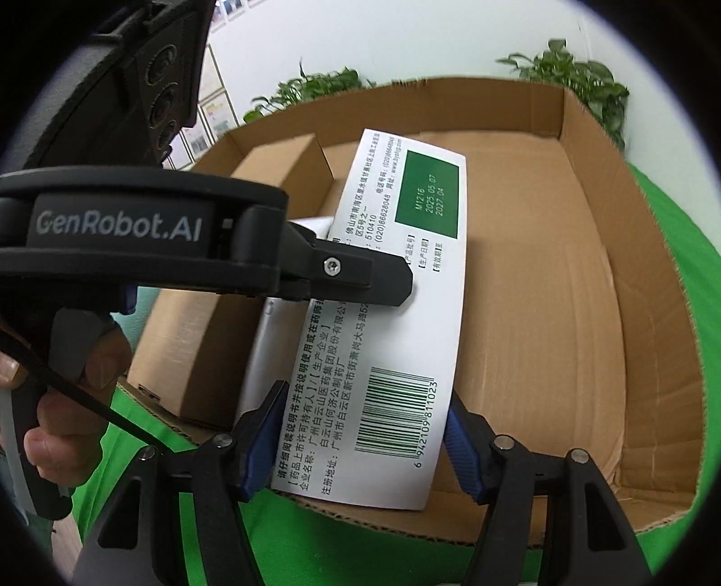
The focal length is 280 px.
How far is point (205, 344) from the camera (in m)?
0.150
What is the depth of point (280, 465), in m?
0.093
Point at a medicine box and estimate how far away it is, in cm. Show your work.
Position in the image: (387, 360)
Edge pixels: (309, 307), (458, 339)
Apparent span = √((458 - 309)² + (339 - 307)²) = 152 px
True span ≈ 6.4 cm
Distance from the camera = focal length · true span / apparent span = 280 · 6.4 / 152 = 11.8 cm
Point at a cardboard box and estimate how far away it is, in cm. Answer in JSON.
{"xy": [586, 280], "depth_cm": 14.2}
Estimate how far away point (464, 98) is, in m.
0.220
